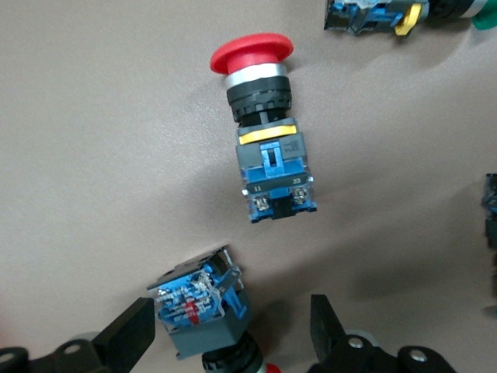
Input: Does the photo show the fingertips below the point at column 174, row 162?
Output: yes
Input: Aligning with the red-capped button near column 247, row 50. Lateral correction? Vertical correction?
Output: 0.9 cm to the right; 12.3 cm up
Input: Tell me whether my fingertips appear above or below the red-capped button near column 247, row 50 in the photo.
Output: below
